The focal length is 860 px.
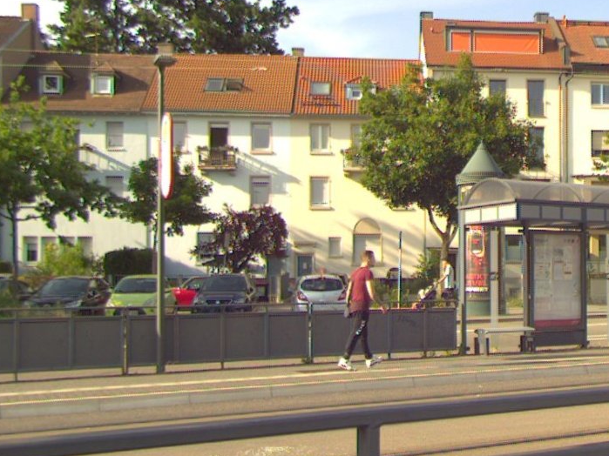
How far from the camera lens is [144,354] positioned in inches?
523

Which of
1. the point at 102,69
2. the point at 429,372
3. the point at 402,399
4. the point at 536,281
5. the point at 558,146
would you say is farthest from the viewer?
the point at 102,69

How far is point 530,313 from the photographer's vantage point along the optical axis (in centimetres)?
1581

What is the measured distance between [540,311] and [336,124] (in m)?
34.0

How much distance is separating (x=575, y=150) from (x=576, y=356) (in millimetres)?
37525

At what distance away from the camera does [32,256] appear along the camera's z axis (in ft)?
164

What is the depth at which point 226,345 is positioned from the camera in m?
13.7

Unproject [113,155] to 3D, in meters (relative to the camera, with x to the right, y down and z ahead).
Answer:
(-10.14, -3.78, 49.69)

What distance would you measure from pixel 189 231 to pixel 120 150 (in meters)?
5.65

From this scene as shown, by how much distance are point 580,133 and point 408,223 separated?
36.7ft

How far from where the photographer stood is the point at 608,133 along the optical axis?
128 ft

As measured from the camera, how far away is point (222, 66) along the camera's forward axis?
52496 mm

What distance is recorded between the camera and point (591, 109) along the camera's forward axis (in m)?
47.8

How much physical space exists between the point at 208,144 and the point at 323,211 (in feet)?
30.3

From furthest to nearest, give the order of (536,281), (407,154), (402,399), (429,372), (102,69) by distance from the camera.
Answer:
(102,69) → (407,154) → (536,281) → (429,372) → (402,399)

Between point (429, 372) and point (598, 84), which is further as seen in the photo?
point (598, 84)

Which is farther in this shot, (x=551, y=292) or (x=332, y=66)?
(x=332, y=66)

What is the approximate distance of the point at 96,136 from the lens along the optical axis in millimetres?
49856

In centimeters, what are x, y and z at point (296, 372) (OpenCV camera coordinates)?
(-7, 185, 1150)

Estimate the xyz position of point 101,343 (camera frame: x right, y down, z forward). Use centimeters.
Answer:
(-286, 161, 1315)

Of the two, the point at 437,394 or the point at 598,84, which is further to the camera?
the point at 598,84

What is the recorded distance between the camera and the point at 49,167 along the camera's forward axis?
999 inches

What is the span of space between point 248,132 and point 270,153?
1.66 meters
